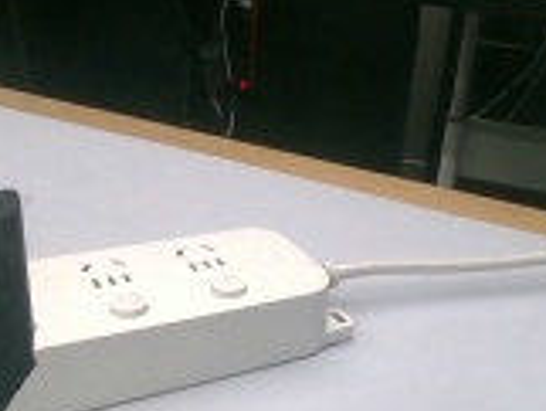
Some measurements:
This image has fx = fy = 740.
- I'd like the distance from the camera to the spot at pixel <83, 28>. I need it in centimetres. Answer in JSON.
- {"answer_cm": 170.1}
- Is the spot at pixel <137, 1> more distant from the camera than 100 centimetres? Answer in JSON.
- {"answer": true}
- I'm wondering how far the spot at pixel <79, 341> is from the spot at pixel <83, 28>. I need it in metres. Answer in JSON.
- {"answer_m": 1.558}
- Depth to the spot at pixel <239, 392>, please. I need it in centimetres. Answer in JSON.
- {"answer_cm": 29.5}
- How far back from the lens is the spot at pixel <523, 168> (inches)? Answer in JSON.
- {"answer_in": 68.9}
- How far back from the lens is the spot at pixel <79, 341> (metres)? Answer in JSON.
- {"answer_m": 0.262}
